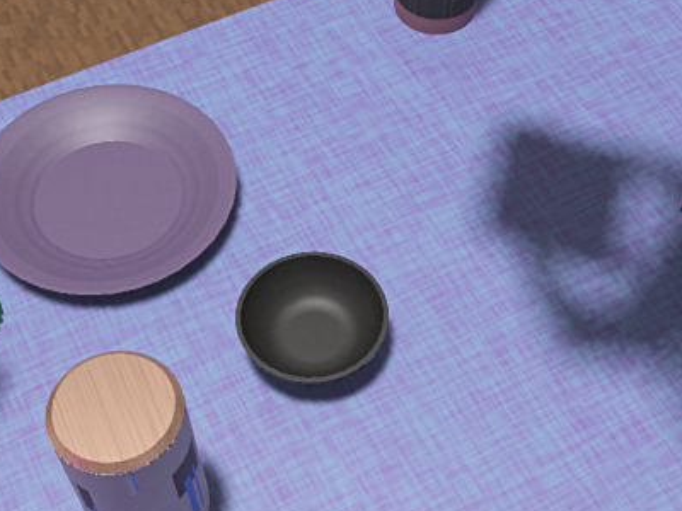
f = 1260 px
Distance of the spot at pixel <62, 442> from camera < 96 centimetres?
yes
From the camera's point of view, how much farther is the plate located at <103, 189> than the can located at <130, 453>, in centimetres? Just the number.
23
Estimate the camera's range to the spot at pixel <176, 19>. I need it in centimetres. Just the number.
192
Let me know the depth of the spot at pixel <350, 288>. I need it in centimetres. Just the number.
76
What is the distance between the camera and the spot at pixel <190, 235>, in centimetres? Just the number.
78
